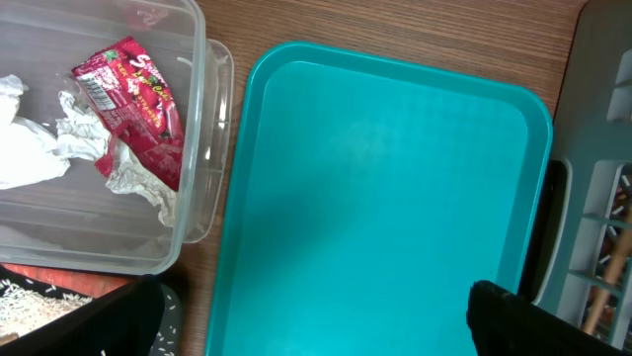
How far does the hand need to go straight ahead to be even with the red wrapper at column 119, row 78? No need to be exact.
21 cm
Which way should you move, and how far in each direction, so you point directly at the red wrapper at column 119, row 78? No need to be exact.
Left by 17 cm, up by 3 cm
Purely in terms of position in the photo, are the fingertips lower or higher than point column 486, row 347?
Higher
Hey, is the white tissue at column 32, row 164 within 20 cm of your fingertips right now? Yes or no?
No
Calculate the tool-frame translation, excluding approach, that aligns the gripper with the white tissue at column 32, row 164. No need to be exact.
Left by 25 cm, down by 4 cm
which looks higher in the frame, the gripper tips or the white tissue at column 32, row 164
The white tissue at column 32, row 164
